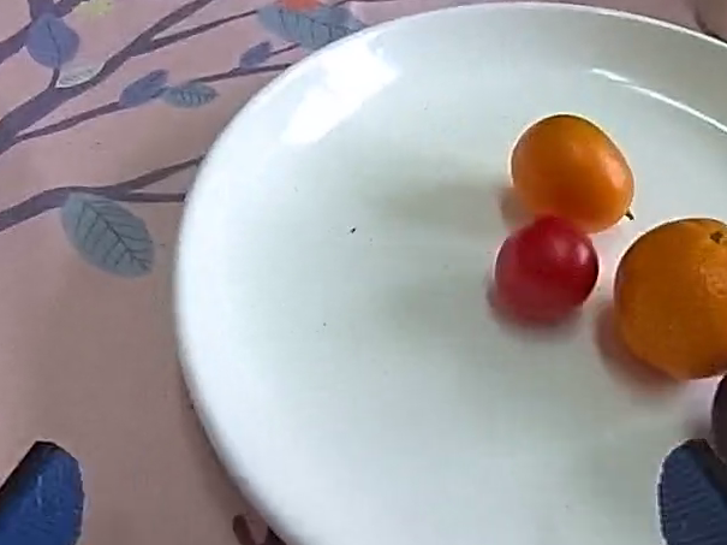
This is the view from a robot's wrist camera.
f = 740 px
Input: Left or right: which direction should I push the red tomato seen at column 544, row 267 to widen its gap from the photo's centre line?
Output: Right
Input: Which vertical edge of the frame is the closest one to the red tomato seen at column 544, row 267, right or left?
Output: Right
